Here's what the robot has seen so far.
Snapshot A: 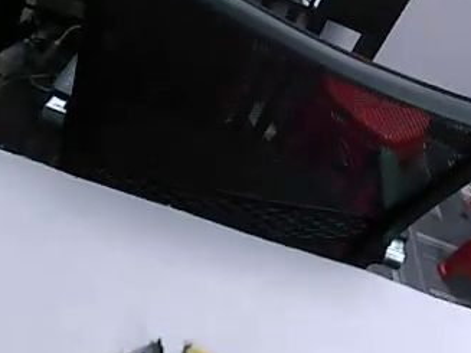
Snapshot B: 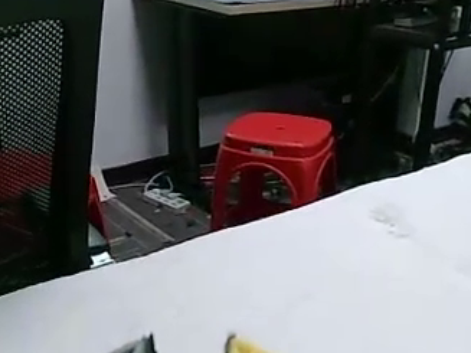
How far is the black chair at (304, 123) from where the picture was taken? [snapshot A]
0.707 m
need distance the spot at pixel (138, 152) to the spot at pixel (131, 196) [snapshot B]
0.220 m
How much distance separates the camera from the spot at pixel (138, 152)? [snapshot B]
2.745 m
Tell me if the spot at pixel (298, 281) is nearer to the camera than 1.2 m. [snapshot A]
yes
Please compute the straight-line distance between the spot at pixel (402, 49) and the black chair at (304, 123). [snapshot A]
2.050 m
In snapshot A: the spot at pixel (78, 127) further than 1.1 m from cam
no
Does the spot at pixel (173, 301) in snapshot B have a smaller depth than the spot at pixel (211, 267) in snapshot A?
yes
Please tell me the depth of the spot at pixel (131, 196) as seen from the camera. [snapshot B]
2.627 m
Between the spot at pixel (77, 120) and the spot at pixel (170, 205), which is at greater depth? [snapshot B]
the spot at pixel (170, 205)
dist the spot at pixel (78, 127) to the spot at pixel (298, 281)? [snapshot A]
0.336 m
